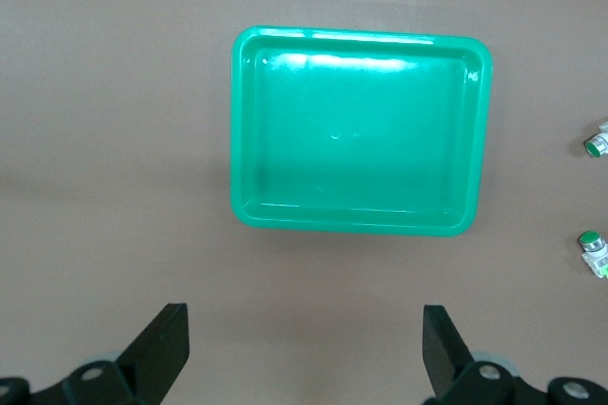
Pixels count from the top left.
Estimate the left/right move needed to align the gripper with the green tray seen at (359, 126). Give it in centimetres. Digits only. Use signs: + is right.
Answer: 4.8
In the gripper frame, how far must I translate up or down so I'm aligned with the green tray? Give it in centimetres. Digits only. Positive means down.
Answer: -7.7
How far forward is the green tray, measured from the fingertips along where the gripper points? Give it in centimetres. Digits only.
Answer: 39.2
